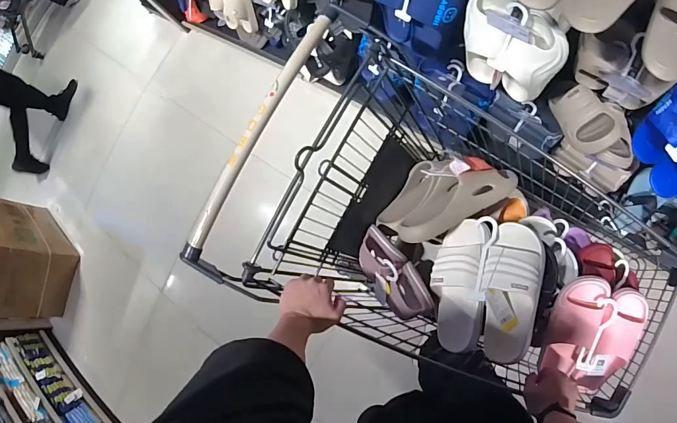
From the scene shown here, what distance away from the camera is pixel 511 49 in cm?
68.0

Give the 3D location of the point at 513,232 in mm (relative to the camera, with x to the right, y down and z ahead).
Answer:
(308, 41, 671)

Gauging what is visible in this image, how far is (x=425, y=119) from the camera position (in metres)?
0.909

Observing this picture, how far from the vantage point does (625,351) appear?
0.601 m

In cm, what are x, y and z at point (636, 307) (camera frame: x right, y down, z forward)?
(55.4, 19.6, 60.2)

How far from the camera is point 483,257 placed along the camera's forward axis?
682mm

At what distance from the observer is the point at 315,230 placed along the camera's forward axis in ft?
2.400

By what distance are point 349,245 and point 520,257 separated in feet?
1.118

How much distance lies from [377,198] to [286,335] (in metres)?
0.387

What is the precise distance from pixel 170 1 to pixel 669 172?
2035 millimetres

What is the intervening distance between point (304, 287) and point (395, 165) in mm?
335

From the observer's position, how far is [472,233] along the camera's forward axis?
0.722m

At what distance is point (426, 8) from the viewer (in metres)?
0.763

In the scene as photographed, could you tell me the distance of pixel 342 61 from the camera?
1.204 meters

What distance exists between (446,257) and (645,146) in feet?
1.703

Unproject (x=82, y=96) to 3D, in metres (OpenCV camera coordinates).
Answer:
(-1.737, -0.702, 2.216)

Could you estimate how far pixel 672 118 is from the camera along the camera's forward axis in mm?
572
